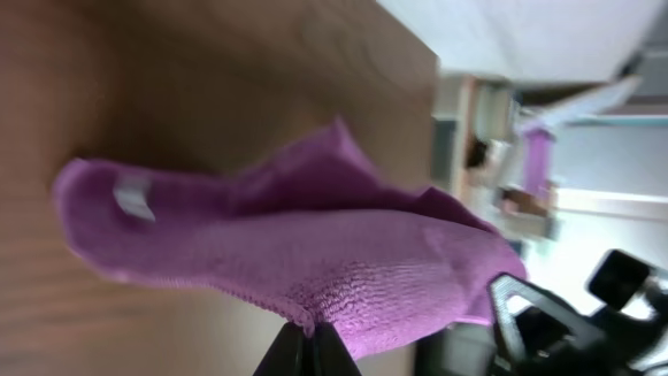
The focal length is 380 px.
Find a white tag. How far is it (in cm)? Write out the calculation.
Pixel: (132, 185)
Opposite edges: (130, 176), (135, 215)
Size in pixels = sqrt((135 - 130)^2 + (215 - 176)^2) = 39 px
Actual size: about 2.8 cm
Distance from the camera = focal length * actual size / size in pixels = 380 * 2.8 / 39 = 27.3 cm
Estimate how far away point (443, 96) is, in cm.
115.3
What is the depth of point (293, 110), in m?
0.417
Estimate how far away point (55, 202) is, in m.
0.228
